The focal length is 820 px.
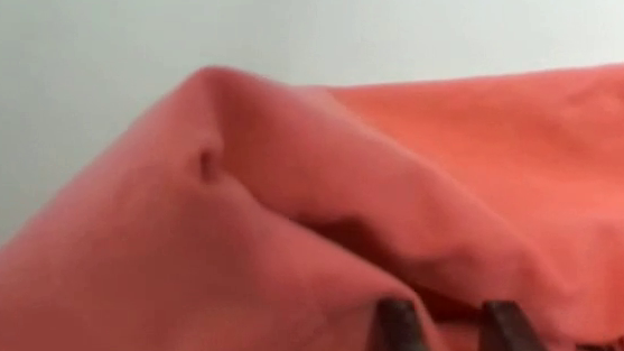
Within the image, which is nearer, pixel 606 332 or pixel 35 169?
pixel 606 332

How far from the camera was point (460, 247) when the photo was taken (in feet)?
0.581

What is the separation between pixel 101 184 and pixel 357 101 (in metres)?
0.075

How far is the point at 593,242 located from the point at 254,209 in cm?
7.7

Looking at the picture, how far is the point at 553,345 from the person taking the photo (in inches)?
7.54

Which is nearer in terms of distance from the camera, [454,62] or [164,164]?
[164,164]

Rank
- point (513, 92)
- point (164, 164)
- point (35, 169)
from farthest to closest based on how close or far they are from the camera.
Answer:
point (35, 169) → point (513, 92) → point (164, 164)

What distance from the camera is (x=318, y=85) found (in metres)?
0.231

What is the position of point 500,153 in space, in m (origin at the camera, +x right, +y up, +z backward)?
(0.047, 0.005, -0.207)

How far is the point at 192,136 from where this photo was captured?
0.177m

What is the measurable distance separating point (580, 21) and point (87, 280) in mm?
139

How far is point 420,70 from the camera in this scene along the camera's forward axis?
0.227m

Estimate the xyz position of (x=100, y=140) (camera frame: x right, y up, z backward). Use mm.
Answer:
(-64, 10, -248)

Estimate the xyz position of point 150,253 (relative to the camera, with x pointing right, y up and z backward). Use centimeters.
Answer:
(-3.6, -1.7, -17.9)

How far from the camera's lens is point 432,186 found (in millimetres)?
179

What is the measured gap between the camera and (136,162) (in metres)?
0.177

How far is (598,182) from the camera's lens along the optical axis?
20.0 cm

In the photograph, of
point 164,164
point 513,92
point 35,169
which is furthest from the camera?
point 35,169

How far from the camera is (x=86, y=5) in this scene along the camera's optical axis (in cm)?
25.0

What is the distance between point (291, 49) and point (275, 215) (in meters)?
0.071

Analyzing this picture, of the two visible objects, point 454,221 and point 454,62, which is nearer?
point 454,221

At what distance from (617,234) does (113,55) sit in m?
0.150

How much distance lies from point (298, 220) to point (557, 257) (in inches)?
2.30
